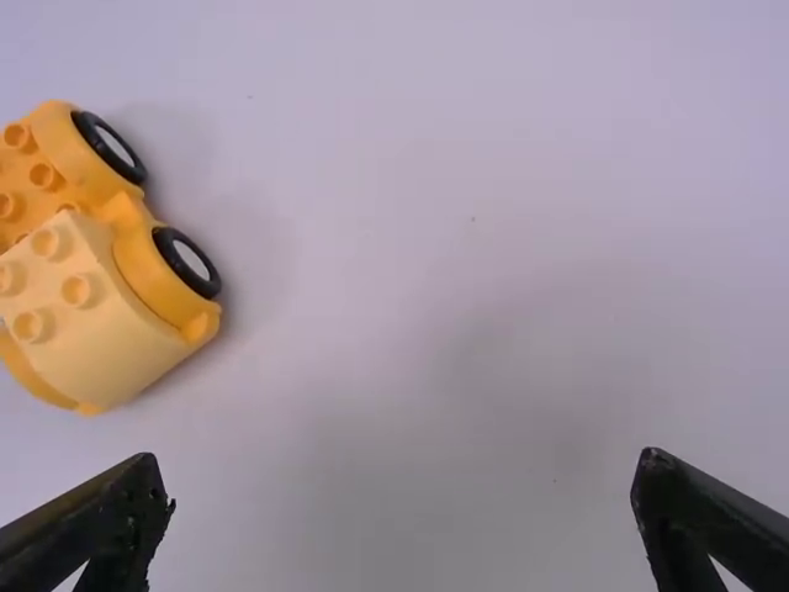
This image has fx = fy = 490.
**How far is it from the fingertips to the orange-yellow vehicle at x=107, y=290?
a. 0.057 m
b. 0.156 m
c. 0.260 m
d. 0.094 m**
d

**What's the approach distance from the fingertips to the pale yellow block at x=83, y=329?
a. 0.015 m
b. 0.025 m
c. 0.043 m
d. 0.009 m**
c

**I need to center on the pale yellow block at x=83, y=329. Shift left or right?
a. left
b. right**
a

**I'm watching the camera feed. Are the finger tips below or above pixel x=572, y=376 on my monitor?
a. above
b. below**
b

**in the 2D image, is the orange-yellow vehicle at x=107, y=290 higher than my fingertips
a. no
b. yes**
b

